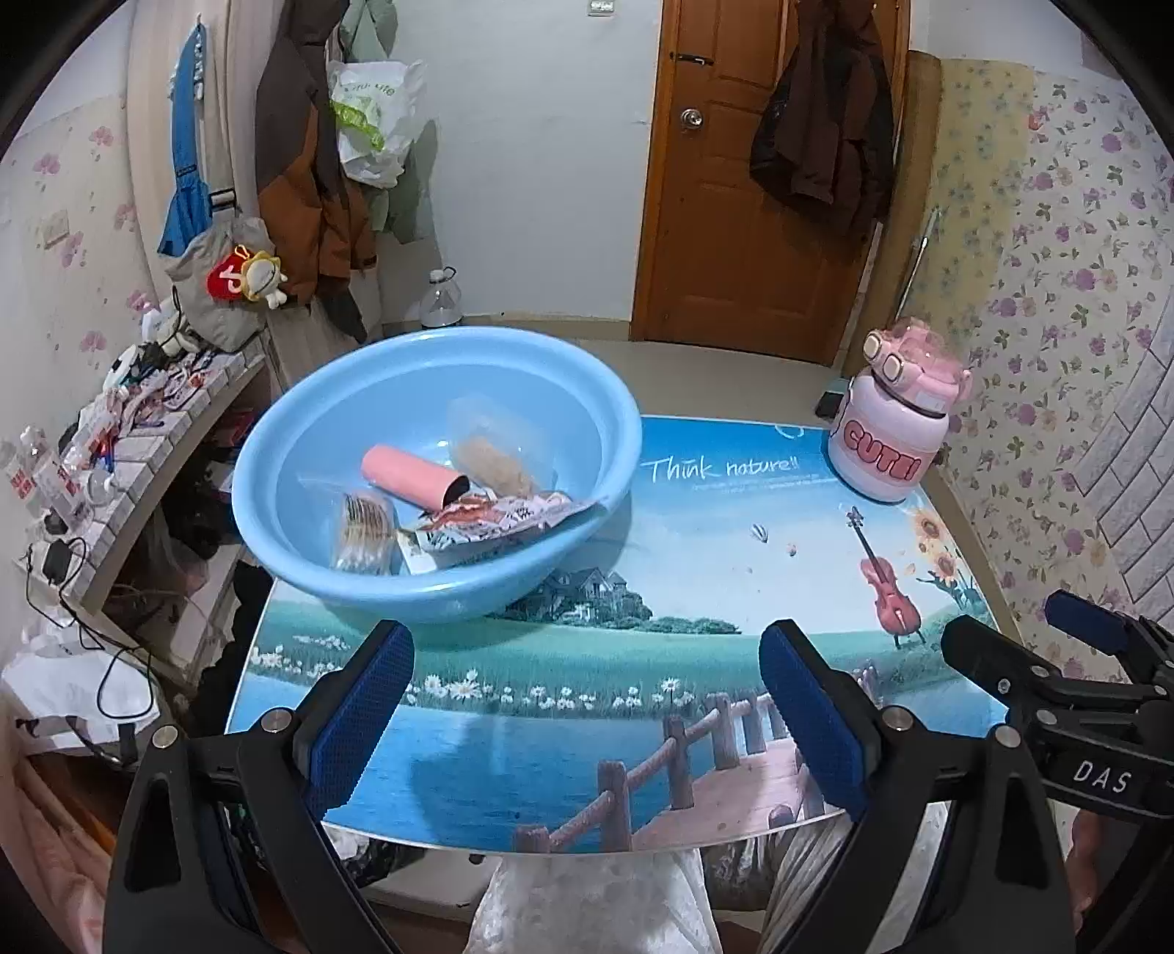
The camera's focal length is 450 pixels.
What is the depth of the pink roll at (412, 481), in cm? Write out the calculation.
Physical size ≈ 3.2 cm
Opposite edges: (406, 500), (421, 458)
Size in the image = √((421 − 406)² + (500 − 458)²) = 45 px
Distance = focal length × physical size / size in the image = 450 × 3.2 / 45 = 32.0 cm
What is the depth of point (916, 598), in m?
0.283
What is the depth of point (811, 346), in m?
1.653
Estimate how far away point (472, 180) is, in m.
1.216
